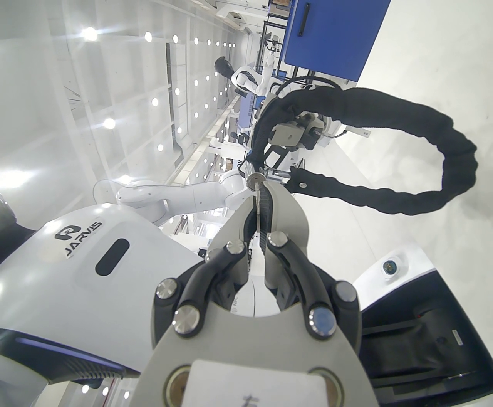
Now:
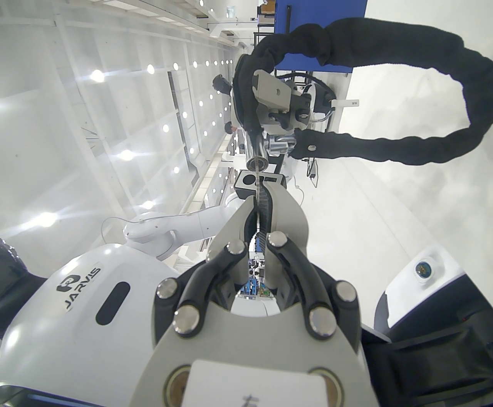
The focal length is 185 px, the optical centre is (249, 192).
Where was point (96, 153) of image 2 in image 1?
[76, 116]
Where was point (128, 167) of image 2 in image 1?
[109, 136]
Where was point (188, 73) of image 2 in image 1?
[187, 48]
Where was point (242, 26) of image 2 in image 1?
[252, 11]
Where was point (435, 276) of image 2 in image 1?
[399, 273]
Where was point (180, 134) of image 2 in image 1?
[169, 111]
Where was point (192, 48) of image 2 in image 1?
[195, 23]
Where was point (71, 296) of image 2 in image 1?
[72, 244]
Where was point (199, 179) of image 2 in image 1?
[183, 161]
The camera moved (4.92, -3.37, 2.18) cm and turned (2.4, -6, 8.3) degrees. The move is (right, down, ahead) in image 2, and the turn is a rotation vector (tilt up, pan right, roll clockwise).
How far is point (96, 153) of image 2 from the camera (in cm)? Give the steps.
Same point in image 1: (76, 116)
Lens distortion: too large to triangulate
Depth by eye ≈ 319.5 cm
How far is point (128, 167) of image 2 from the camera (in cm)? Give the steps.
Same point in image 1: (109, 136)
Lens distortion: too large to triangulate
Depth by eye ≈ 378.9 cm
